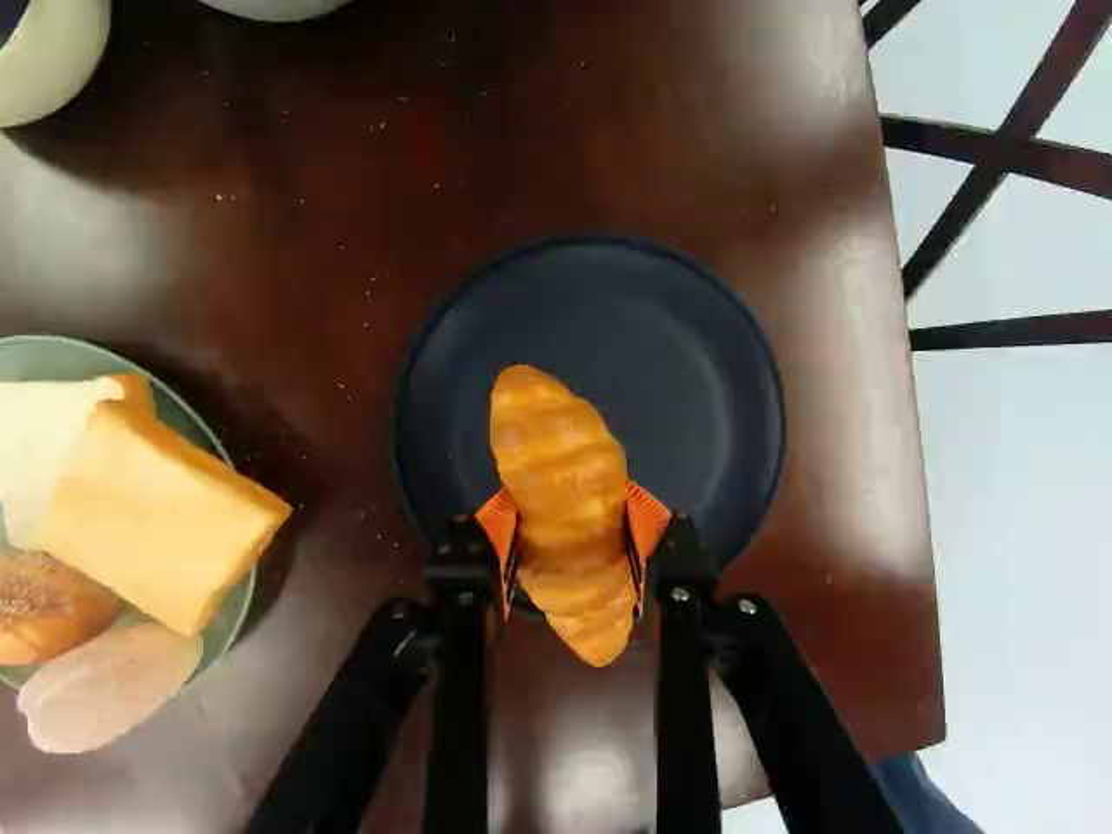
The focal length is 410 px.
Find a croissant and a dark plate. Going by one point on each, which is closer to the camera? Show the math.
Croissant: pixel (562, 464), depth ~ 16.0 cm
Dark plate: pixel (619, 317), depth ~ 27.2 cm
Comparison: 16.0 < 27.2
Closer to the camera: croissant
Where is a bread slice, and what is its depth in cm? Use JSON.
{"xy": [152, 516], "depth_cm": 23.7}
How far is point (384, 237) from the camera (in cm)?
26.1
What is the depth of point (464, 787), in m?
0.081
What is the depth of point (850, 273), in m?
0.279
